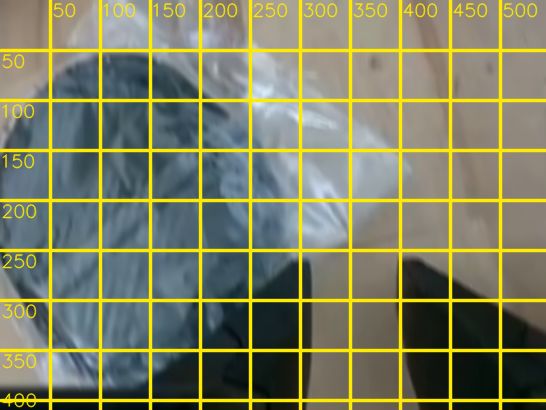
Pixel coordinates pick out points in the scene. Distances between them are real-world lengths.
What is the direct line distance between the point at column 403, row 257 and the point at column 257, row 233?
3.4 cm
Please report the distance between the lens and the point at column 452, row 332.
7.5 cm
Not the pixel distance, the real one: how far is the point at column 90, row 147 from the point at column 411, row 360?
10.0 cm
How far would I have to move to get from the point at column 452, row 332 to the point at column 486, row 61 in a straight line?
6.6 cm
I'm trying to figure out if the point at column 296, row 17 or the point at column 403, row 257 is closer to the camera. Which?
the point at column 403, row 257
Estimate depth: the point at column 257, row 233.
12.4 cm
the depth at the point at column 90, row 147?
14.5 cm
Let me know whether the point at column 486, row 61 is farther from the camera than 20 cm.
no
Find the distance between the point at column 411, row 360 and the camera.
9.6 cm
